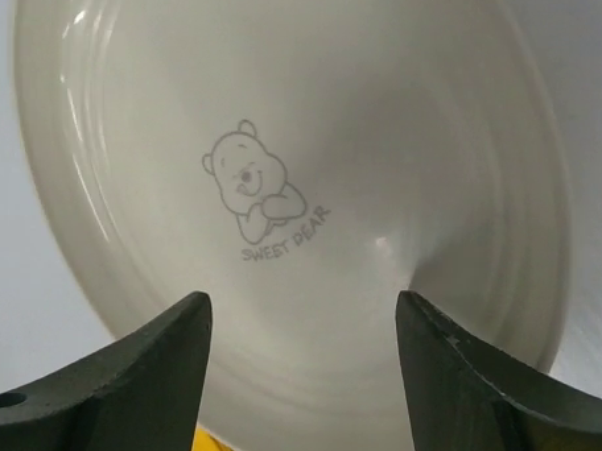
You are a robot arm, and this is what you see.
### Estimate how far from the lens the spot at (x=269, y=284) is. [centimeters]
roughly 19.1 cm

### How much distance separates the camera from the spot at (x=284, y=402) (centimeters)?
roughly 20.7 cm

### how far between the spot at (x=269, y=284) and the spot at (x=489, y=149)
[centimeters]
roughly 9.5 cm

